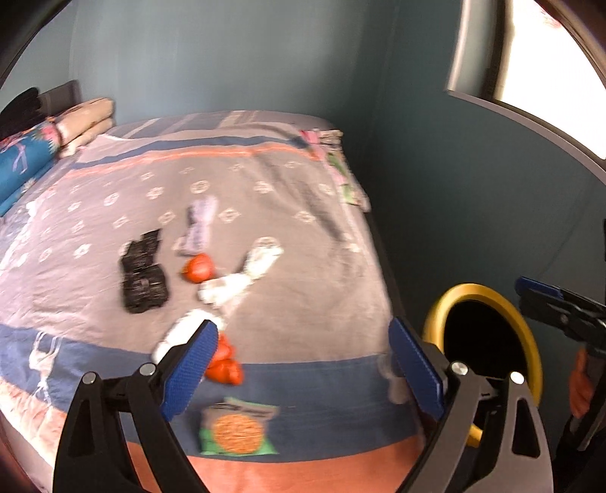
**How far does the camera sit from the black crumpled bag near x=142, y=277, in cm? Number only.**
28.6

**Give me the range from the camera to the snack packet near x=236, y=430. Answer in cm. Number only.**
17.1

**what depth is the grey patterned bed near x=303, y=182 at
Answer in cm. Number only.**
54.3

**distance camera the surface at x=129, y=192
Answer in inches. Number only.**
19.4

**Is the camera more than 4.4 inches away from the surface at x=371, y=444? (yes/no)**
Yes.

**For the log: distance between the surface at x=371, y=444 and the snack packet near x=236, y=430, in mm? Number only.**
155

